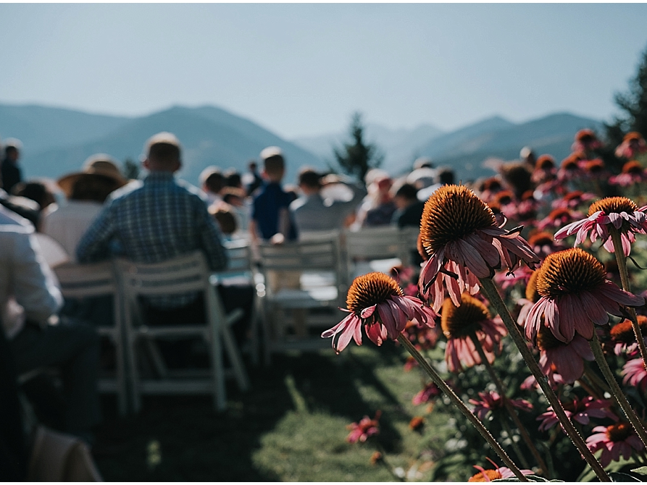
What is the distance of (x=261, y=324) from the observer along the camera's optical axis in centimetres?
538

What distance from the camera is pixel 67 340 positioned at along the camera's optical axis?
300cm

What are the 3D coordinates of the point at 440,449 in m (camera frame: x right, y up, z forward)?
(0.52, -0.92, 2.49)

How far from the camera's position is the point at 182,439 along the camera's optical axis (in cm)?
330

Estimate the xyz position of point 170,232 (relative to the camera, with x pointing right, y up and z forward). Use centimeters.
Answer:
(-101, 7, 376)

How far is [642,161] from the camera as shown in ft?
23.0

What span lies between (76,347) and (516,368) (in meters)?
2.31

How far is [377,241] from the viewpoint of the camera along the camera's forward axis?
14.6ft

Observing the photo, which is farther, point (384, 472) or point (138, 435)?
point (138, 435)

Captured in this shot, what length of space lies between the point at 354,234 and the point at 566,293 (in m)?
3.89

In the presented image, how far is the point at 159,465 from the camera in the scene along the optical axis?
2.93 meters

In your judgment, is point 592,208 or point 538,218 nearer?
point 592,208

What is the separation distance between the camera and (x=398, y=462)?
8.92 feet

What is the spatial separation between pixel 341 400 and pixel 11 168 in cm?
816

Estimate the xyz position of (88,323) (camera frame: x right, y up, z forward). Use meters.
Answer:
(-1.61, -0.56, 3.90)

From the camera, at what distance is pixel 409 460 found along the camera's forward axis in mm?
2719

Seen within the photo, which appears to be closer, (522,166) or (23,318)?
(23,318)

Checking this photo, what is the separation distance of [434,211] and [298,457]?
243 cm

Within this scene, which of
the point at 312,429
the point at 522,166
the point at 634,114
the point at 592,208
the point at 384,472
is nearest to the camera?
the point at 592,208

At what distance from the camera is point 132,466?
2.94 meters

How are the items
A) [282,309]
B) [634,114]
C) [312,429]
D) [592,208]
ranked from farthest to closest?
1. [634,114]
2. [282,309]
3. [312,429]
4. [592,208]

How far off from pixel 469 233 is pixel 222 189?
6.23 metres

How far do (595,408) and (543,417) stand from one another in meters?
0.14
